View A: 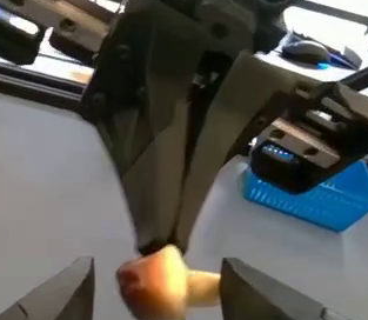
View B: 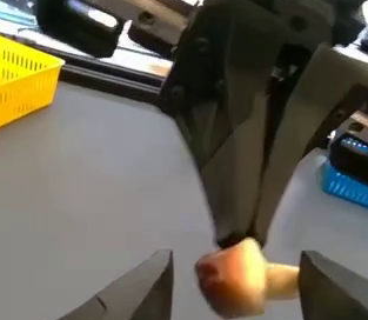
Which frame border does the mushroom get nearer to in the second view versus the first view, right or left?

right

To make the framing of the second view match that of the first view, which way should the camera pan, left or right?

right

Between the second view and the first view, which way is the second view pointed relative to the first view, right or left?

left

